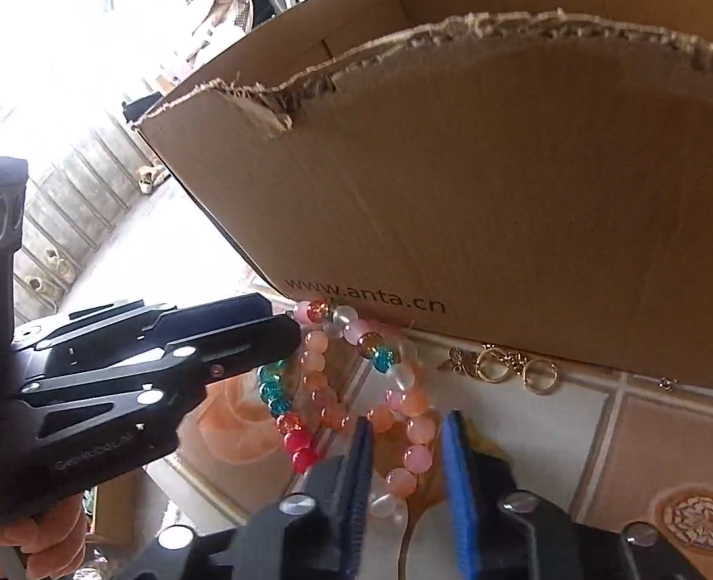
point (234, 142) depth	12.8 centimetres
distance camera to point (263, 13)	156.8 centimetres
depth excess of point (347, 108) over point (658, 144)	3.5 centimetres
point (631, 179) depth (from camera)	7.3 centimetres
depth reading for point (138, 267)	155.1 centimetres
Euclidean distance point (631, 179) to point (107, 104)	264.1 centimetres
